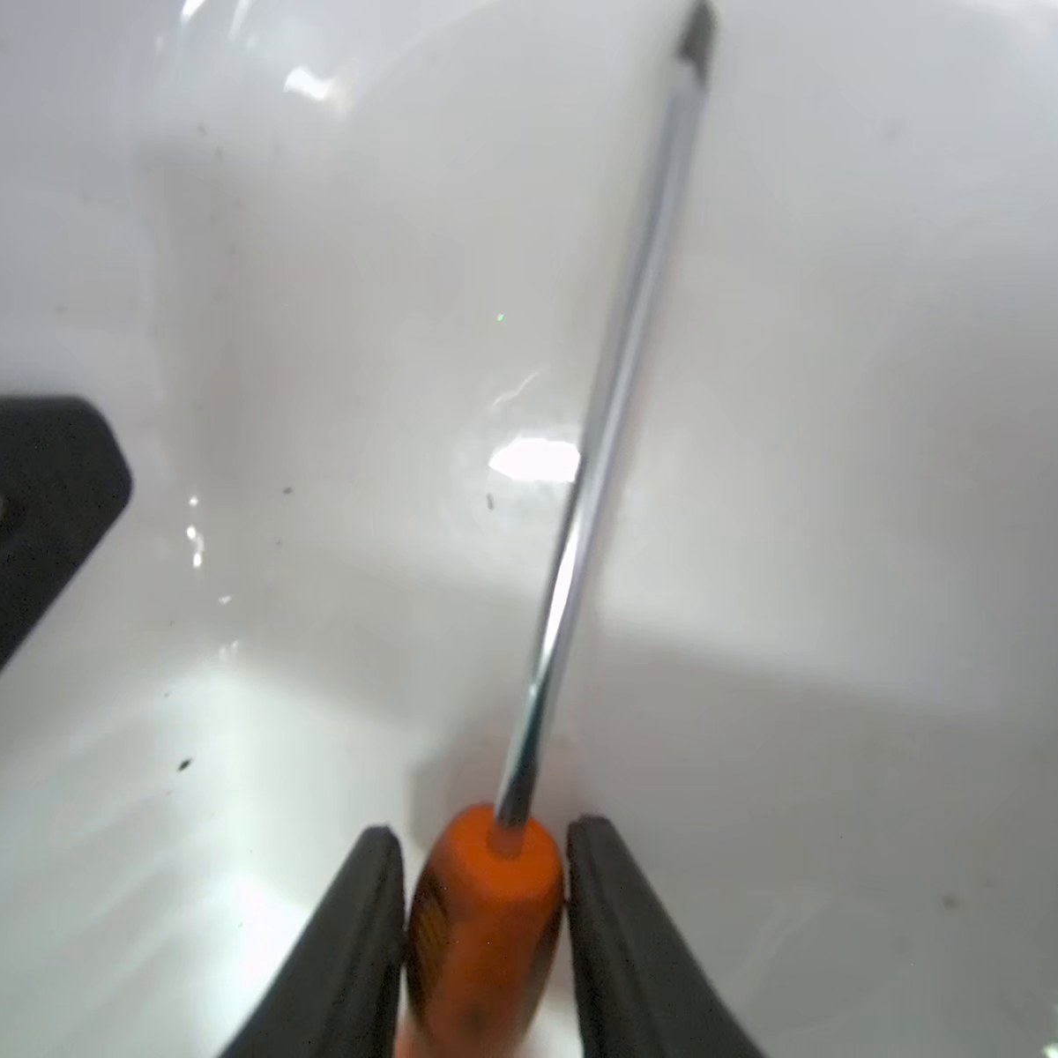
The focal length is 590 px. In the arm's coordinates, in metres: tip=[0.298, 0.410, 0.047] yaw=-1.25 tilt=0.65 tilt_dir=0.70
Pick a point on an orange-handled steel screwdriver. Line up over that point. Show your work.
Orange-handled steel screwdriver: at (486, 914)
Where the gripper would land: (487, 858)
Offset right in the image ≈ 0.000 m
Offset up in the image ≈ -0.005 m
Image right, in the arm's axes = (cos(yaw), sin(yaw)) = (cos(-1.25), sin(-1.25)) = (0.315, -0.949)
Image up, in the arm's axes = (-sin(yaw), cos(yaw)) = (0.949, 0.315)
Move = offset right * image right + offset up * image up = 0.000 * (0.315, -0.949) + (-0.005) * (0.949, 0.315) = (-0.005, -0.002) m
New position = tip + move = (0.298, 0.410) + (-0.005, -0.002) = (0.293, 0.408) m
Length of the move = sqrt((-0.005)^2 + (-0.002)^2) = 0.005 m
Already lined up (within 0.02 m)? 0.005 < 0.02, so yes
